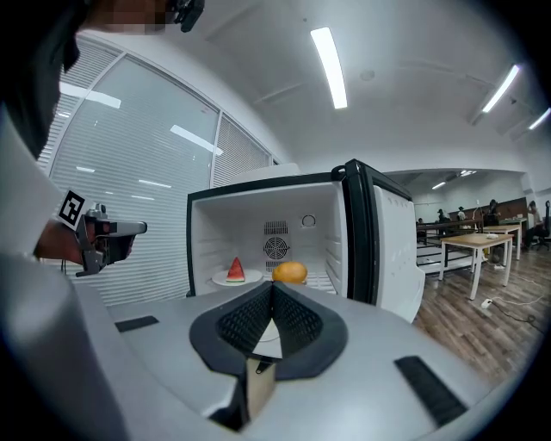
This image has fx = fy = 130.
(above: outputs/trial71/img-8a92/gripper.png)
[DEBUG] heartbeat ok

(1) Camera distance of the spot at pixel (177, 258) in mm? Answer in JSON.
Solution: {"value_mm": 734}
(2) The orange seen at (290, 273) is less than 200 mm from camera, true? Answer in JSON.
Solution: {"value": false}
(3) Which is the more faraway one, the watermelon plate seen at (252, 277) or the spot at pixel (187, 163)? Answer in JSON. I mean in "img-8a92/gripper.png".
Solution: {"value": "spot at pixel (187, 163)"}
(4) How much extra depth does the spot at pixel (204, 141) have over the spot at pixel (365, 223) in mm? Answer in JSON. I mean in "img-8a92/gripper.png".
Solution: {"value_mm": 776}
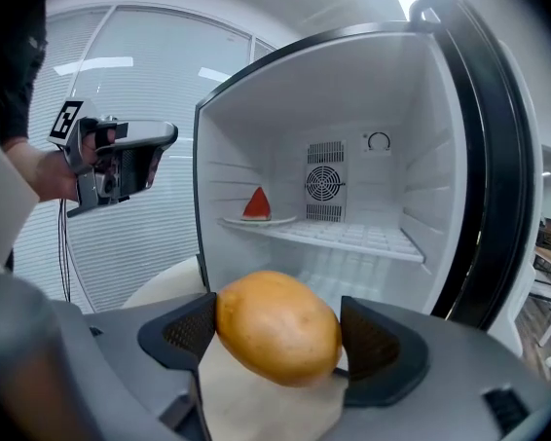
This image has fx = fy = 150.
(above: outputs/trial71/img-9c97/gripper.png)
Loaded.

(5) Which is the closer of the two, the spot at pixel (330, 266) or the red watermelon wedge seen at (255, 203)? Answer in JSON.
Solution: {"value": "red watermelon wedge seen at (255, 203)"}
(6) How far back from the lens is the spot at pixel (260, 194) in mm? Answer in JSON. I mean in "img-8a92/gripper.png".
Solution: {"value_mm": 295}
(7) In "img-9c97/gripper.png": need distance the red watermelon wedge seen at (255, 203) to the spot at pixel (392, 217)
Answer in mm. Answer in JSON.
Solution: {"value_mm": 287}
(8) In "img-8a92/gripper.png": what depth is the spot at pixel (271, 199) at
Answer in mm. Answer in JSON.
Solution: {"value_mm": 327}
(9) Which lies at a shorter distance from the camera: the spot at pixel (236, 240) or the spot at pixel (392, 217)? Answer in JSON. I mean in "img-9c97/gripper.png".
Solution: {"value": "spot at pixel (392, 217)"}
